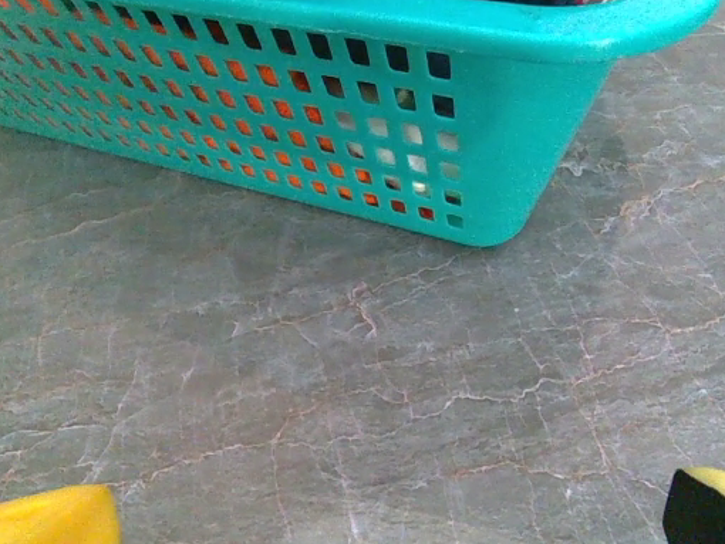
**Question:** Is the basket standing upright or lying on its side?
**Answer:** The basket is standing upright.

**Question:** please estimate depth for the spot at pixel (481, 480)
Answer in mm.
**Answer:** 155

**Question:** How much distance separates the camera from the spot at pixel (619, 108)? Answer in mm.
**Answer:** 251

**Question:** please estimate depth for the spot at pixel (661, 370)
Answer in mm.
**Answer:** 169

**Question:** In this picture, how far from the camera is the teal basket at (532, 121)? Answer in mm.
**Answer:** 140

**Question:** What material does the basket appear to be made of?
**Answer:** Molded plastic

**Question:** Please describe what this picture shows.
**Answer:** A teal basket with a grid of holes, holding orange, white and dark contents, stands on a gray stone-patterned surface with light veins, while a yellow object is partly visible at the lower left and yellow and black parts appear at the lower right.

